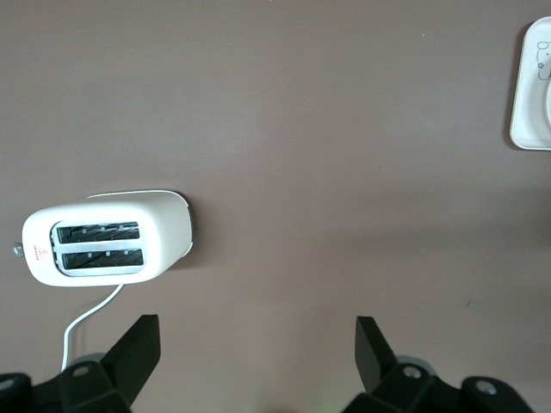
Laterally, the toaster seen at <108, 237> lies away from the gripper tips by 26.1 centimeters left.
